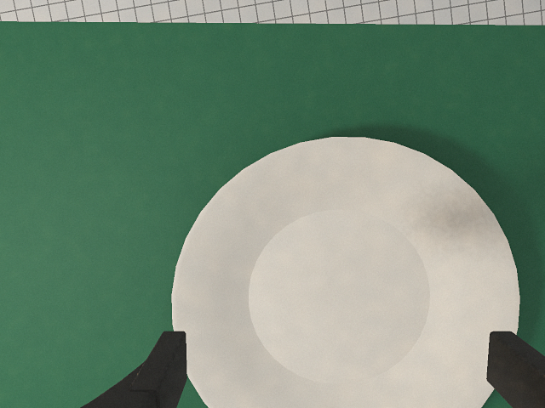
Input: For this image, determine the depth of the plate seen at (344,283). Answer in centimetres. No need to be exact.
Output: 25 centimetres.
Input: Compute the depth of pixel (256,15) in camera coordinates. Answer in centimetres. No need to be exact.
Output: 24 centimetres.
Input: What's the range from the camera to pixel (511,161) (centimetres)? No need to be exact.
Output: 24 centimetres.
Input: What is the distance between the camera and pixel (485,77) (centimetres)? No need to be exact.
Output: 24 centimetres.
Input: Need depth of pixel (117,296) from the camera. Answer in centimetres. No need to be exact.
Output: 26 centimetres.
Input: What is the Euclidean distance between pixel (166,67) and the plate seen at (344,283) (centimetres)? No need to be exact.
Output: 17 centimetres.
